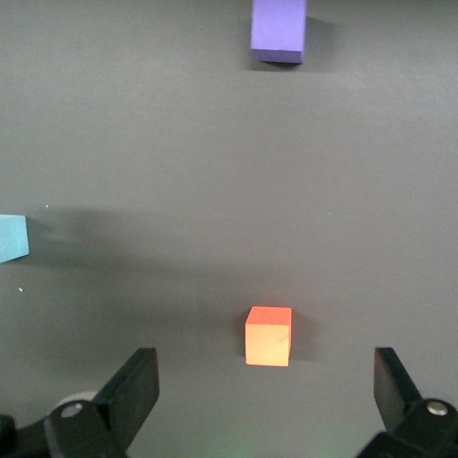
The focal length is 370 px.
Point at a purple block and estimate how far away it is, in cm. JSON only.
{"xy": [279, 19], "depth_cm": 43.4}
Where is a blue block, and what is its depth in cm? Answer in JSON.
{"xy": [1, 238], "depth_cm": 51.9}
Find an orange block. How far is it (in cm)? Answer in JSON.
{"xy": [268, 323], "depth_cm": 51.3}
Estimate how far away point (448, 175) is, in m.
0.51
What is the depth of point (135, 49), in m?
0.50
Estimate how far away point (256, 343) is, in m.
0.52
